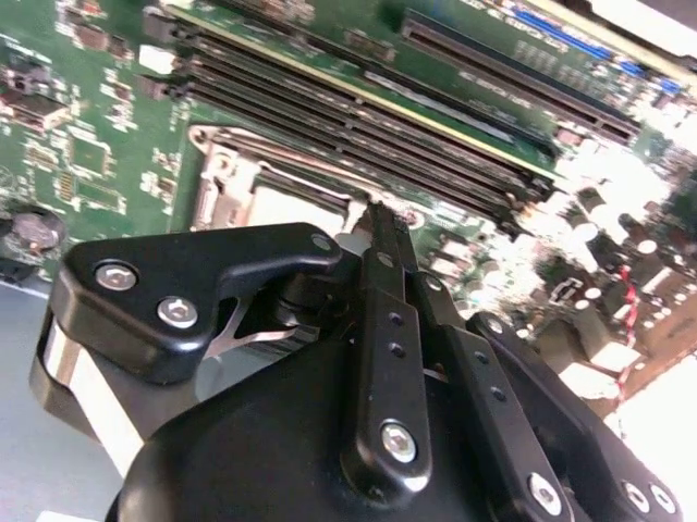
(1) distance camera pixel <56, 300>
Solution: about 2.7 inches
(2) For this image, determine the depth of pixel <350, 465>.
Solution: about 2.4 inches
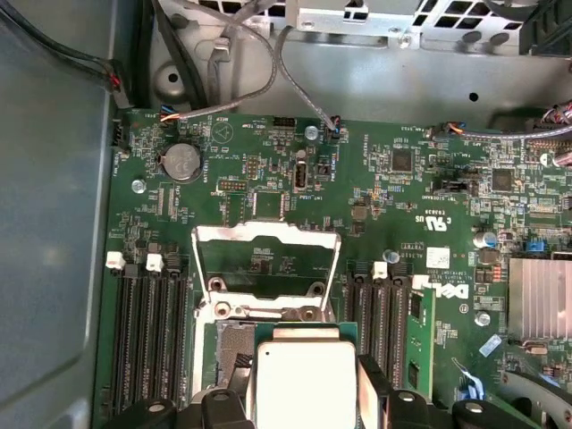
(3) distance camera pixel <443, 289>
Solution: about 7.7 inches
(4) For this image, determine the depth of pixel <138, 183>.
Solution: about 7.7 inches
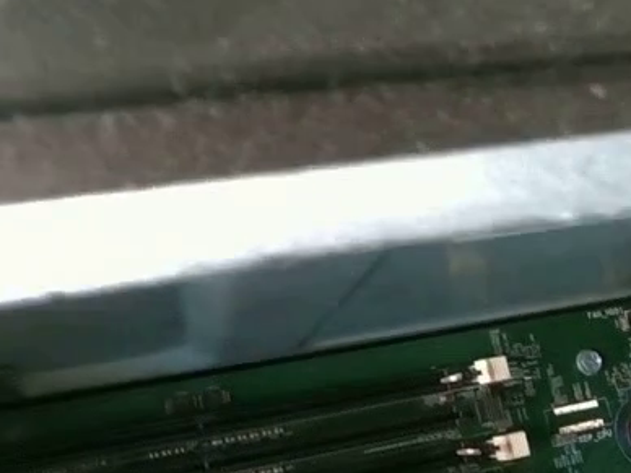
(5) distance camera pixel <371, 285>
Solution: about 4.5 inches
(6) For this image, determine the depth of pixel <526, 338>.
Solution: about 7.7 inches
